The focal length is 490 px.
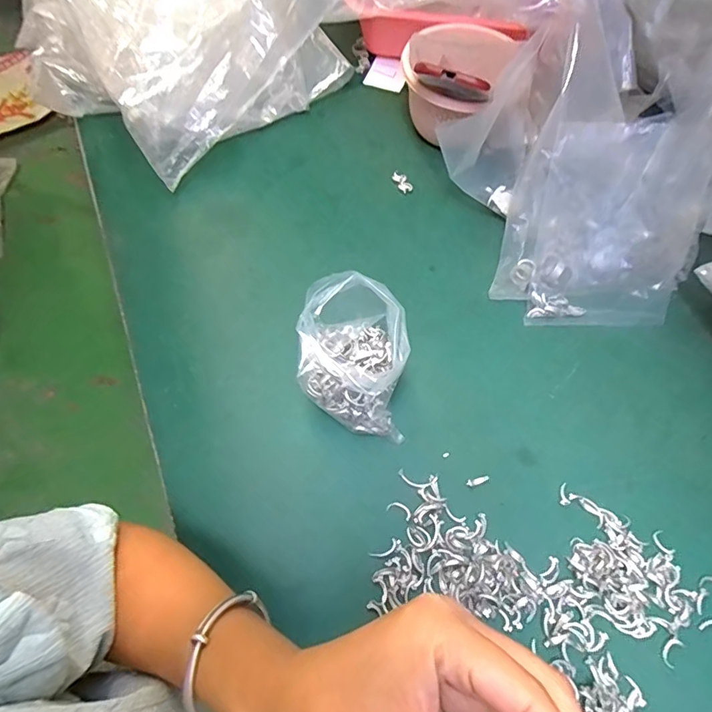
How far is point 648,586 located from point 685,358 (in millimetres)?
235

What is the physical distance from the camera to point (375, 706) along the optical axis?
0.166 m

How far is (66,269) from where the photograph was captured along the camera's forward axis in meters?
1.402

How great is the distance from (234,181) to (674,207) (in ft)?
1.525

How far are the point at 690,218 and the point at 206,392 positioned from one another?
495 mm

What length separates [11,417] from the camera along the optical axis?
1.193m

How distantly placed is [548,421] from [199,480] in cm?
32.9

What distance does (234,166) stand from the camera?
1.915 feet

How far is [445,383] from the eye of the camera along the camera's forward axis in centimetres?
48.4

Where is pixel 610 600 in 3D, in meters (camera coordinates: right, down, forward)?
(0.206, 0.198, 0.394)

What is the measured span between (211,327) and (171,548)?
0.246 meters

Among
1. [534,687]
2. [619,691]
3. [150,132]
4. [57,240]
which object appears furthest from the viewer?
[57,240]

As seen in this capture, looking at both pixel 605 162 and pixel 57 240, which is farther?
pixel 57 240

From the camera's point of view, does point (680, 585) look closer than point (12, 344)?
Yes

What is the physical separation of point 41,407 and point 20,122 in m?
0.910

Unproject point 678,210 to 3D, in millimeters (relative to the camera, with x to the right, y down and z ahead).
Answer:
(311, -141, 471)

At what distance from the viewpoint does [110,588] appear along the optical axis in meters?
0.274

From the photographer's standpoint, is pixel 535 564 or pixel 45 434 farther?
pixel 45 434

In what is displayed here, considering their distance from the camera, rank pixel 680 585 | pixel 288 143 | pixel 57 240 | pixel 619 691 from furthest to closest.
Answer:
pixel 57 240, pixel 288 143, pixel 680 585, pixel 619 691

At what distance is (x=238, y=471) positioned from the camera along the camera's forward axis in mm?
442

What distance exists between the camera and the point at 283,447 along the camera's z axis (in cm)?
45.6

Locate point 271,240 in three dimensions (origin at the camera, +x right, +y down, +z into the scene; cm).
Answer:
(-9.4, -12.8, 54.0)

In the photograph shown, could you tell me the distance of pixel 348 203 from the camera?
572 millimetres
